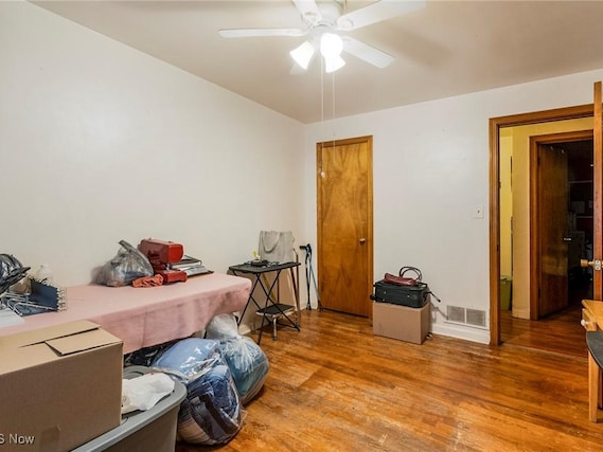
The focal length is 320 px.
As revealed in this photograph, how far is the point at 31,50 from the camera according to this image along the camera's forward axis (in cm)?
191

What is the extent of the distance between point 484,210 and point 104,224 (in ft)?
10.4

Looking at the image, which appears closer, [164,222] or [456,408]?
[456,408]

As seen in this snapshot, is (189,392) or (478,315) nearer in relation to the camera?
(189,392)

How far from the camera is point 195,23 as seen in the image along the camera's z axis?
2017 millimetres

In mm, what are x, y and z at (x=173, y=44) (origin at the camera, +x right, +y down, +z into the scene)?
(-888, -1262, 2286)

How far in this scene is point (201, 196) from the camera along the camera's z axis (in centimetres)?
287

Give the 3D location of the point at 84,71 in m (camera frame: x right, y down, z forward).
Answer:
(-1.39, -0.99, 2.13)

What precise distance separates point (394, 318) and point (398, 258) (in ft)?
2.25

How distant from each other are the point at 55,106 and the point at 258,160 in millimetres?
1763

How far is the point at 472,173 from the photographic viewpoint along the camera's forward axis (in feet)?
10.0

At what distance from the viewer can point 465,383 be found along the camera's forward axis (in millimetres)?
2283

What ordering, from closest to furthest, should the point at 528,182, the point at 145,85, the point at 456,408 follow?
the point at 456,408
the point at 145,85
the point at 528,182

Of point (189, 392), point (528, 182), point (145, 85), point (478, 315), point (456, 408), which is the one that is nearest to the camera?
point (189, 392)

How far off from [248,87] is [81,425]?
273 centimetres

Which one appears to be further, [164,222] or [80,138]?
[164,222]

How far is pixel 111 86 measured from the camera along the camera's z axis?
89.0 inches

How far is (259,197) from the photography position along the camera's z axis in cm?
346

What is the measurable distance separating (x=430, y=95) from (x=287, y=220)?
6.65 feet

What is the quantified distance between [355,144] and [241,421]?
303 cm

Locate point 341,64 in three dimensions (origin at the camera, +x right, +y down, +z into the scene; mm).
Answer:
(243, -964, 1908)

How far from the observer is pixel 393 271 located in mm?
3543

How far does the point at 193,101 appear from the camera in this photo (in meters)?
2.78
